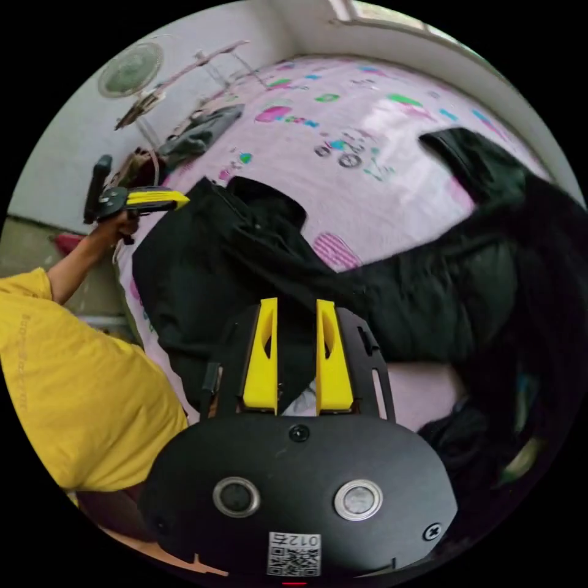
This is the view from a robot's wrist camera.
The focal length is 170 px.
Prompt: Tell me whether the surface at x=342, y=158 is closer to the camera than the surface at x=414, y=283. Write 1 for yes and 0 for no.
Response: 0

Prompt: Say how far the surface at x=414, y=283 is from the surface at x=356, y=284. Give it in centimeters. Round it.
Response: 13 cm

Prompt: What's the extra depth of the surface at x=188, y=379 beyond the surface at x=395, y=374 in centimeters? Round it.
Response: 6 cm

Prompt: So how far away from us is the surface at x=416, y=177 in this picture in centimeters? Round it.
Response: 33 cm

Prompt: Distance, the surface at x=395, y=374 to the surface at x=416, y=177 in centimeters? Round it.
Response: 51 cm

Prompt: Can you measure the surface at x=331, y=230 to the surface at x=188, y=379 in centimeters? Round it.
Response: 52 cm

